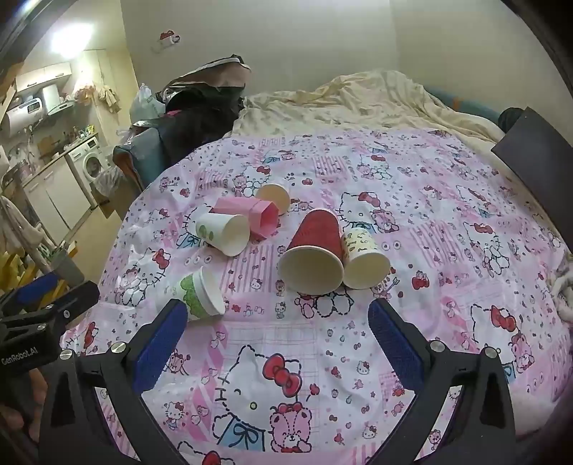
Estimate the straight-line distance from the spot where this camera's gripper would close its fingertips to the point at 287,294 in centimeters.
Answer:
18.3

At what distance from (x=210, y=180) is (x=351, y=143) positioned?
0.470 metres

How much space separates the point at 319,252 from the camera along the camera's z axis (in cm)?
25.9

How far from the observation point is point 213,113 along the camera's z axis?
1.034m

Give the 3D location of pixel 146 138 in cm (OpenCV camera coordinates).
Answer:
(-39.7, -30.2, 53.7)

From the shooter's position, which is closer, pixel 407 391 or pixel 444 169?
pixel 407 391

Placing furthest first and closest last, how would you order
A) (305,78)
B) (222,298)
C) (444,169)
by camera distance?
(305,78) > (444,169) > (222,298)

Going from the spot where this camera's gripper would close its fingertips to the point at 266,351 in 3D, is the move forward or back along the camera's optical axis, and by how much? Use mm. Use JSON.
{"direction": "forward", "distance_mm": 117}

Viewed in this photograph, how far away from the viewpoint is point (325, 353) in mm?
233

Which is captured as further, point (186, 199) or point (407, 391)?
point (186, 199)

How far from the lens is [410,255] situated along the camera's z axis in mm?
308

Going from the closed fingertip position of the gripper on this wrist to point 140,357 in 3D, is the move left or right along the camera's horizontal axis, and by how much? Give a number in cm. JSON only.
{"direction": "left", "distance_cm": 5.2}

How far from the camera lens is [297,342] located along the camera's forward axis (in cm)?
25.1

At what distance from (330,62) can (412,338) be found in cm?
178.2

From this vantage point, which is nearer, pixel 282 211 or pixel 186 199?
pixel 282 211

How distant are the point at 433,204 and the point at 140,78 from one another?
6.608ft

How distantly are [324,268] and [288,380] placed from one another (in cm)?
14.4

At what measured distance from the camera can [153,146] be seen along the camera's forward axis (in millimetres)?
562

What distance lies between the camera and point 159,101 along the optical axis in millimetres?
1091

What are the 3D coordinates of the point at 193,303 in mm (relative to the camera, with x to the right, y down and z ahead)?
(-104, 81, 251)

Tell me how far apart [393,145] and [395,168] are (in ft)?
0.637

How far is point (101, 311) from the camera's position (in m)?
0.293

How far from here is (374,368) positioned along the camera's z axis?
205 mm

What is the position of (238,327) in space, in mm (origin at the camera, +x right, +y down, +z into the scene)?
(-52, 121, 280)

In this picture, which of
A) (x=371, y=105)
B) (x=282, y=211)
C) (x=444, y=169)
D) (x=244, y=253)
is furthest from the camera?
(x=371, y=105)

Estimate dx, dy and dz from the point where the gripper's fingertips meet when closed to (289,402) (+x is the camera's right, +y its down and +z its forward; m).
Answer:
(0.012, 0.141, 0.060)

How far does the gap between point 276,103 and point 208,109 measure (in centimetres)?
46.7
